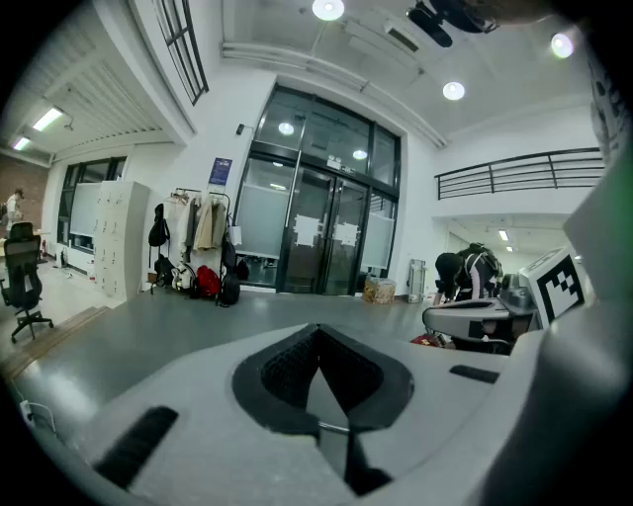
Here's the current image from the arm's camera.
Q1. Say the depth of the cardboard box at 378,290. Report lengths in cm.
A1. 300 centimeters

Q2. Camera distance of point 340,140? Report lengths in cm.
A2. 307 centimeters

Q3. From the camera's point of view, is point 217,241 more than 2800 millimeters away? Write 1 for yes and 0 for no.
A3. 0

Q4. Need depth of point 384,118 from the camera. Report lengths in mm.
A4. 3049 millimeters

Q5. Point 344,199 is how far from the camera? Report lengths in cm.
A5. 314 centimeters

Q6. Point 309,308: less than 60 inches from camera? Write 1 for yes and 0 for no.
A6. 0

